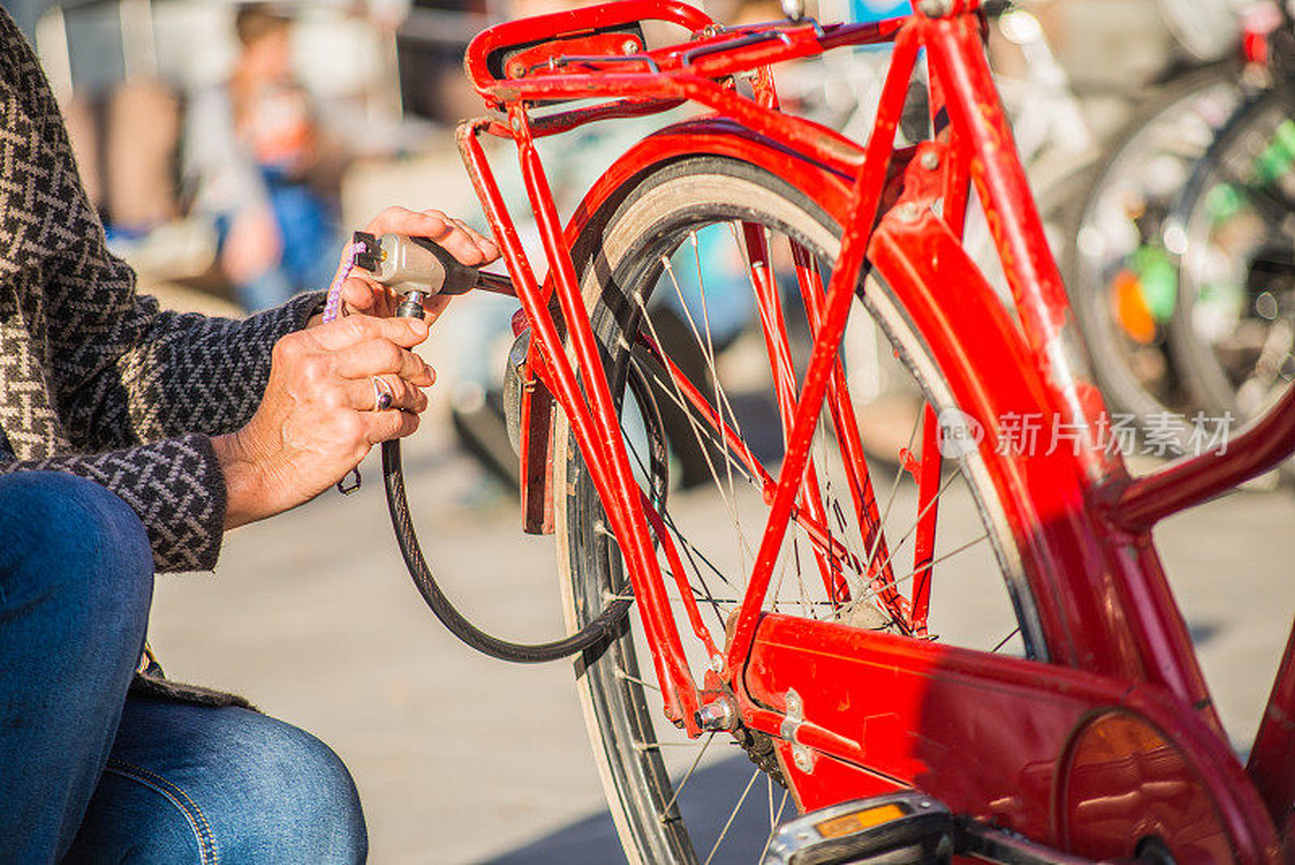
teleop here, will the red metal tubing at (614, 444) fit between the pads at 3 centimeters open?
Yes
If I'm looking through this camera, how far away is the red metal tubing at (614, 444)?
121 centimeters
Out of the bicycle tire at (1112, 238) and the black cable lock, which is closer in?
The black cable lock
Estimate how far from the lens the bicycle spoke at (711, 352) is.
121 centimeters
